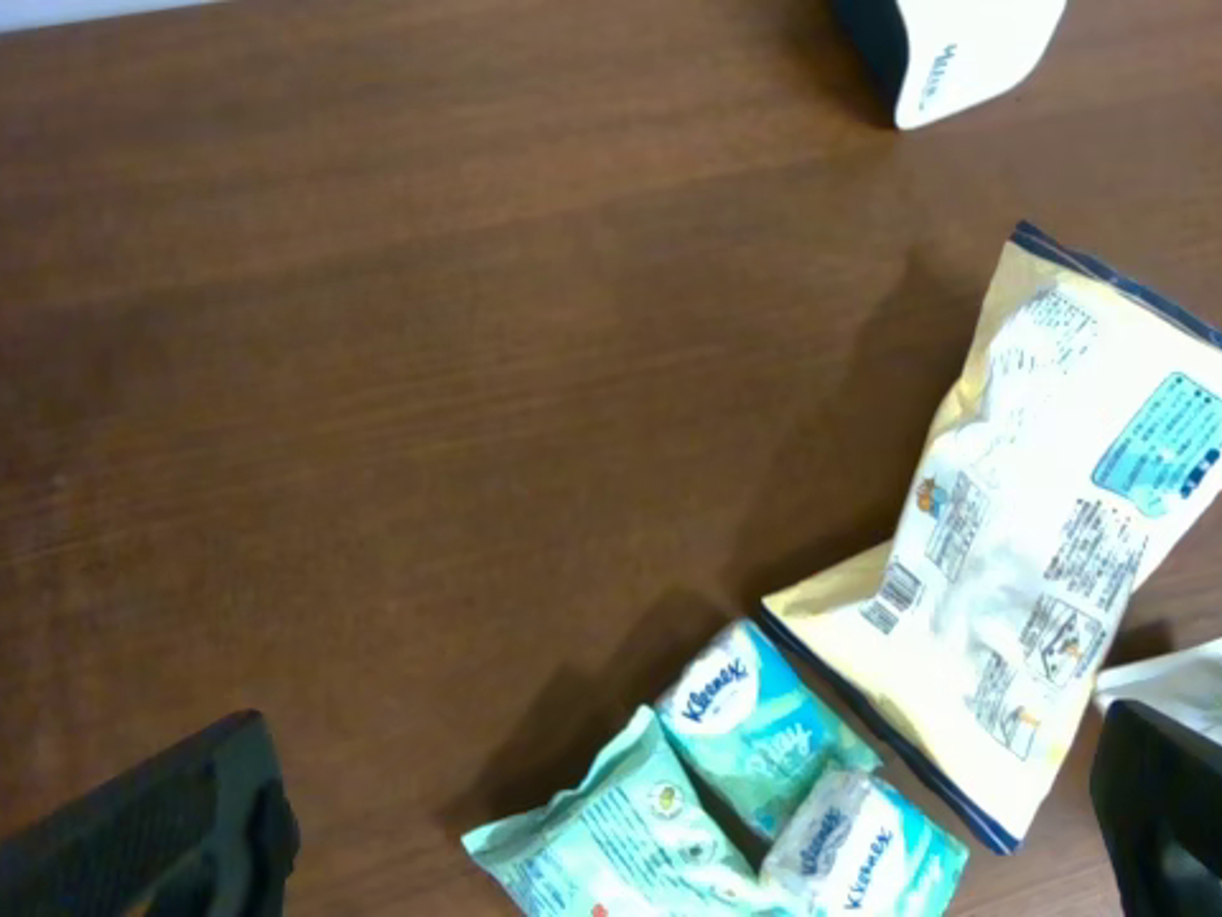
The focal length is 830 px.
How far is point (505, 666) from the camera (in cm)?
33.5
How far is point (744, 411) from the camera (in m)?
0.373
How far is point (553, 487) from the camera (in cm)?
35.6
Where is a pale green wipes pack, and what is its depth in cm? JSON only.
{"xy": [619, 852], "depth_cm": 28.8}
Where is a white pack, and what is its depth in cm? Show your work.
Pixel: (1111, 406)
Opposite edges: (886, 732), (1159, 296)
Span in the image = √((1159 - 886)² + (732 - 296)²) = 514 px
Real span ≈ 20.5 cm
Depth = focal length · real span / span in the image = 830 · 20.5 / 514 = 33.1 cm
